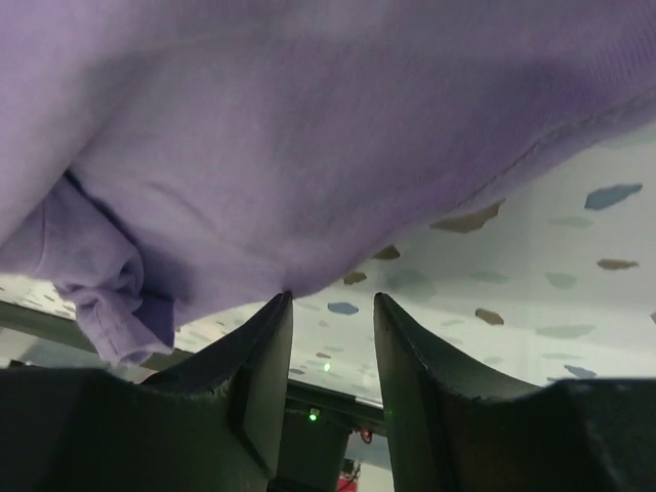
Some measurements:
If you measured from the camera, would the surface at 510,140 or the surface at 42,334 be closer?
Answer: The surface at 510,140
The surface at 463,242 and the surface at 98,45: which of them is farther from the lens?
Answer: The surface at 463,242
What depth does the camera see the surface at 562,208 at?
Answer: 9.5 cm
What's the range from the camera to the surface at 636,189?
Answer: 8.4 cm
i need the depth for the surface at 407,433
Answer: 8.3 cm
